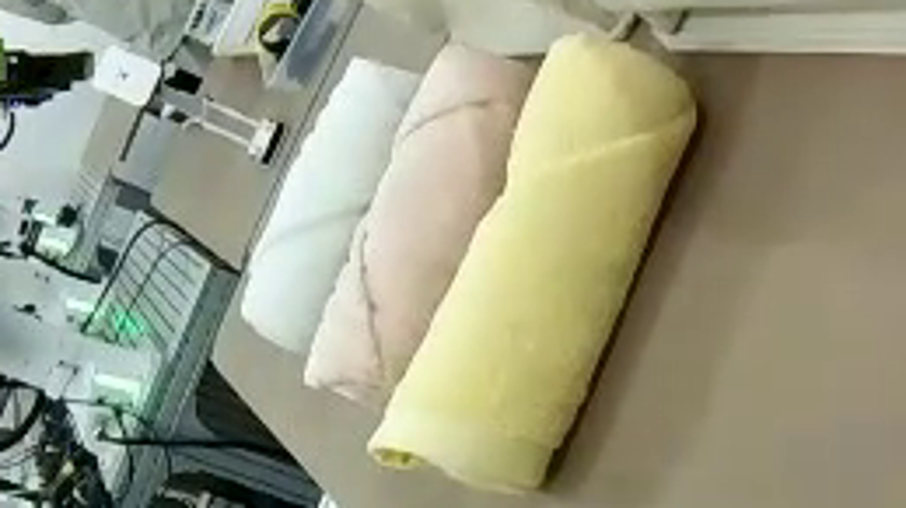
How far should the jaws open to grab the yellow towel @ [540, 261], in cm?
7.7

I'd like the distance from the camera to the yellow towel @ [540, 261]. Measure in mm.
556

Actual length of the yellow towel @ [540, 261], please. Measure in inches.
8.3

